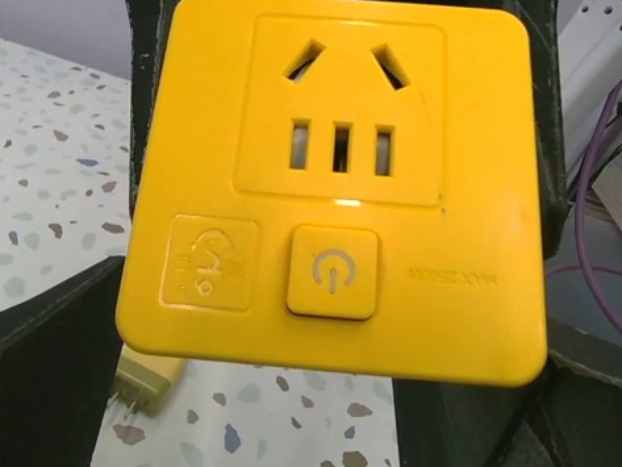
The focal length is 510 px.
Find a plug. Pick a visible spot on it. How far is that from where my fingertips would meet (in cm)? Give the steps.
Where the fingertips would meet: at (275, 266), depth ~ 14.8 cm
Plug: at (338, 204), depth ~ 7.2 cm
Forward = object depth - fingertip depth = 7.2 - 14.8 = -7.6 cm
Right of the fingertips ~ 1.3 cm
Down from the fingertips ~ -2.1 cm
Distance = sqrt(forward**2 + right**2 + down**2) = sqrt((-7.6)**2 + 1.3**2 + (-2.1)**2) = 8.0 cm
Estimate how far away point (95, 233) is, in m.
0.45
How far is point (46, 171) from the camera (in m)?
0.50
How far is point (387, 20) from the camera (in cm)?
8.1
